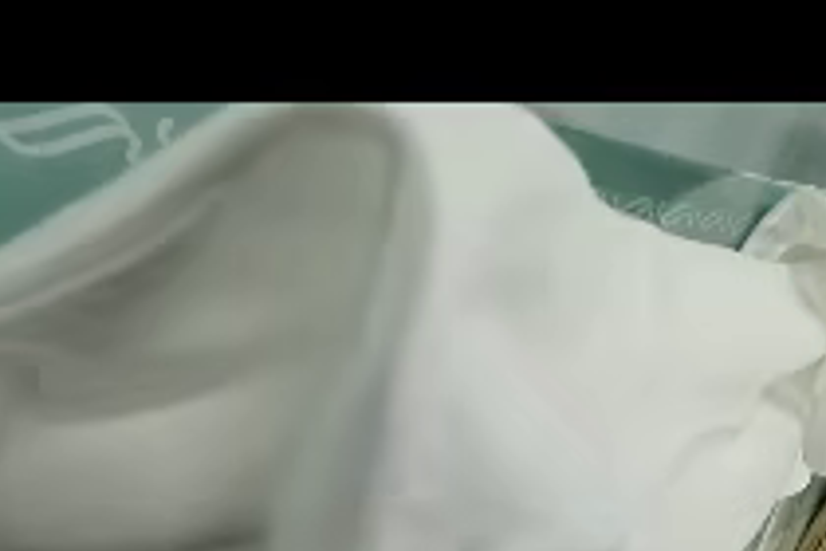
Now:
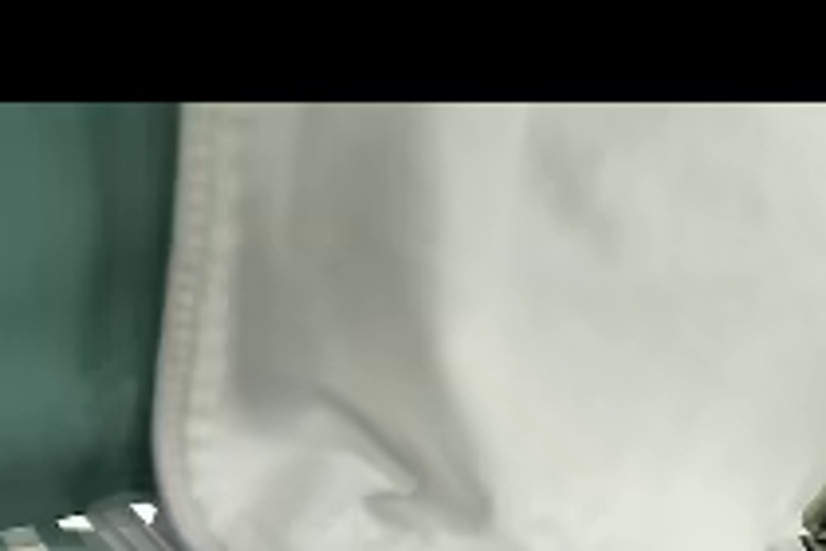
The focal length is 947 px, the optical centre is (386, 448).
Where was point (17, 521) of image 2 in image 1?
out of view
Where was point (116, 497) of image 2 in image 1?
out of view
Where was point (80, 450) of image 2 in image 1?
out of view
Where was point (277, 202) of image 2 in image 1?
out of view
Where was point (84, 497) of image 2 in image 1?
out of view
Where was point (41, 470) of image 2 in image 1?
out of view
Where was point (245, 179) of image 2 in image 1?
out of view
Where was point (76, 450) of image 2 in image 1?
out of view
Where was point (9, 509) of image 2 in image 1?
out of view
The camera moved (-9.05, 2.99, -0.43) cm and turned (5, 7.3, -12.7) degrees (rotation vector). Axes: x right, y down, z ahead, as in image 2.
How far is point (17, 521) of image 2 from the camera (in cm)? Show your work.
In image 1: out of view, so can't triangulate
Estimated depth ≈ 12.7 cm
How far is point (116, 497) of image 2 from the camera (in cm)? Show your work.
In image 1: out of view, so can't triangulate
Estimated depth ≈ 13.7 cm
